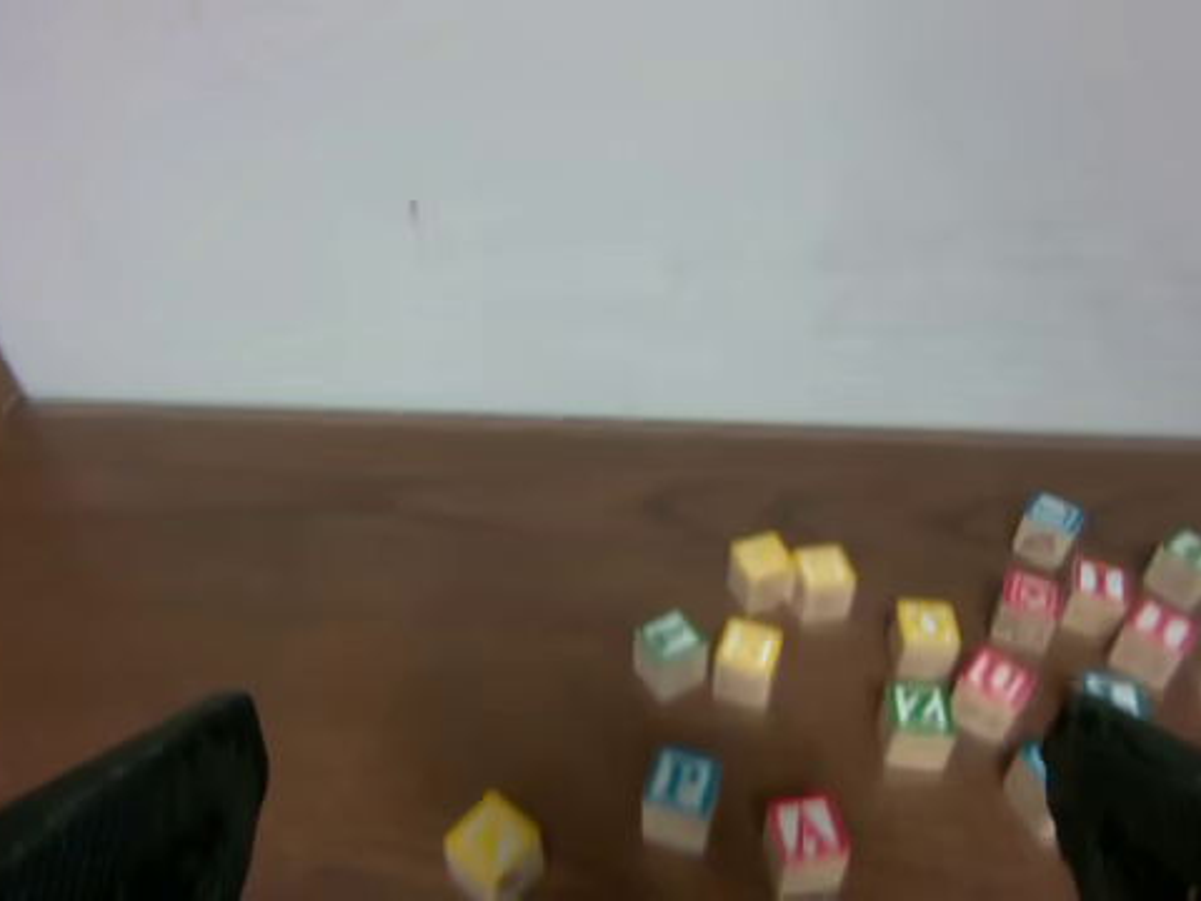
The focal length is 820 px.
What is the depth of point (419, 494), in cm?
56.6
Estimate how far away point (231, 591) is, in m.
0.495
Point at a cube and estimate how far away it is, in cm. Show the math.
Location: (806, 837)
Endpoints: (767, 848), (849, 841)
Size in the image = √((849 − 767)² + (848 − 841)²) = 82 px
Physical size ≈ 3.5 cm
Depth = focal length × physical size ÷ size in the image = 820 × 3.5 ÷ 82 = 35.0 cm
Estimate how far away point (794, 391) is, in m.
0.615
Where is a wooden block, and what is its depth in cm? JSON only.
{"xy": [1184, 571], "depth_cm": 47.9}
